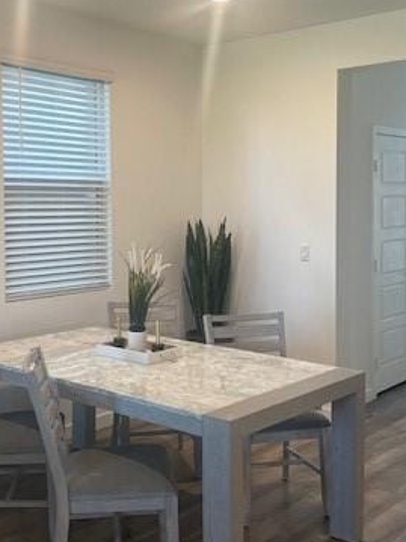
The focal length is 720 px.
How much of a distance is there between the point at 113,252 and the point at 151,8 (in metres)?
1.54

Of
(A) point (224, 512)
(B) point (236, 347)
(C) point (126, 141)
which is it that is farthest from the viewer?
(C) point (126, 141)

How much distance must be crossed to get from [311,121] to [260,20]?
73 centimetres

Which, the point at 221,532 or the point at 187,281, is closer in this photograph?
the point at 221,532

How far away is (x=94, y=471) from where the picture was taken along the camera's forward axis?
2.65m

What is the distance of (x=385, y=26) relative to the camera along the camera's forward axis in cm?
432

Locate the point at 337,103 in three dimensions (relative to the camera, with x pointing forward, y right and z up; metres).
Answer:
(4.56, 0.85, 1.06)

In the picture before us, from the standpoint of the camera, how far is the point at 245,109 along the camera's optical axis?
5005 mm

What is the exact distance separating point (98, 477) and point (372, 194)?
11.0 feet

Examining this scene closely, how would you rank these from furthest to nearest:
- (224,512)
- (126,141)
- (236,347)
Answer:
(126,141), (236,347), (224,512)

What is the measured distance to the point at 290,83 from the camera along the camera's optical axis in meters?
4.76

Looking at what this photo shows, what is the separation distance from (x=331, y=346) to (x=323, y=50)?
1.90 metres

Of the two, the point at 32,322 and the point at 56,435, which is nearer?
the point at 56,435

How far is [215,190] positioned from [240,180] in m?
0.24

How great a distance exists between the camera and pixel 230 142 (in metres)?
5.11

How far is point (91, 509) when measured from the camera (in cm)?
253

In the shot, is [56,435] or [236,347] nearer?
[56,435]

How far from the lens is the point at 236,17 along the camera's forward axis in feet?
14.4

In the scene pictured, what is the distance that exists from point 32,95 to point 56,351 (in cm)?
155

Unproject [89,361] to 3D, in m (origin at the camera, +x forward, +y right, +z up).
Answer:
(3.26, -0.52, -0.41)

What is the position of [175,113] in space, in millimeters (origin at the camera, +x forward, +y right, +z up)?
(5008, -192, 1108)

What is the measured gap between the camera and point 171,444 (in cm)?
437

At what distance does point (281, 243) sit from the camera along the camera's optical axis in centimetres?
492
